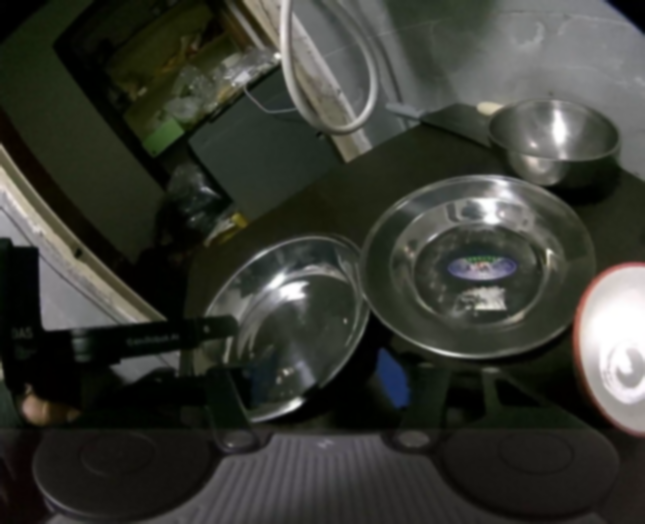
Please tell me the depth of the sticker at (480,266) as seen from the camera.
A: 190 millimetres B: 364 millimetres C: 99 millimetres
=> A
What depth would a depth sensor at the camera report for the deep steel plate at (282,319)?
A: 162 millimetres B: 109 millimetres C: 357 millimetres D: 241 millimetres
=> D
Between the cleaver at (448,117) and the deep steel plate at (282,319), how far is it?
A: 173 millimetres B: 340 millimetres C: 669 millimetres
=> B
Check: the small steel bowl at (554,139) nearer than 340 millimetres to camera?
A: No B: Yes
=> B
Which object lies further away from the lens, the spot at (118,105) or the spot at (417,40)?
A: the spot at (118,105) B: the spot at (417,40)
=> A
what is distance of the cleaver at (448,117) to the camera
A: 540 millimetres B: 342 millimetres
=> B
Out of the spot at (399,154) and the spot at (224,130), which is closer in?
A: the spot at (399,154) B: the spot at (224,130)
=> A
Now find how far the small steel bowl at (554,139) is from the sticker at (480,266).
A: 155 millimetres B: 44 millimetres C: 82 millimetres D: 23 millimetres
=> A
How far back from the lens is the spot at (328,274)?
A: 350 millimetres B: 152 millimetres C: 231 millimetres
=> C
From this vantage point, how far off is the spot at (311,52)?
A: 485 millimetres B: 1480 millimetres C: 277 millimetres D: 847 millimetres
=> A
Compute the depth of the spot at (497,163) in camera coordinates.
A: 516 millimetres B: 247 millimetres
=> B
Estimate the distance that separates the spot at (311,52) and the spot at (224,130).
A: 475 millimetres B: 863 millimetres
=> A
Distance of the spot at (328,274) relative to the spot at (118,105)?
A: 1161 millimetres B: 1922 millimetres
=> B
